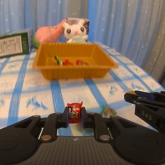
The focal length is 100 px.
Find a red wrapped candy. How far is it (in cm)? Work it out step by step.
Location: (75, 112)
Edges: (74, 102), (76, 123)
Apparent size = √((76 - 74)² + (123 - 102)²) = 21 px
Real size ≈ 3.3 cm
Depth = focal length × real size / apparent size = 100 × 3.3 / 21 = 15.7 cm
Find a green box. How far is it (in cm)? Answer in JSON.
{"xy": [12, 44], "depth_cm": 42.7}
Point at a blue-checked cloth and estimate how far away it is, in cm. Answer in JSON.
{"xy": [11, 85], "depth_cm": 29.0}
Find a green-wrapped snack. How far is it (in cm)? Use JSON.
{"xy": [107, 111], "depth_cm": 23.1}
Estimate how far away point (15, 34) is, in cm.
40.0
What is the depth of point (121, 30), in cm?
74.3
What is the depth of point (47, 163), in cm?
3.7
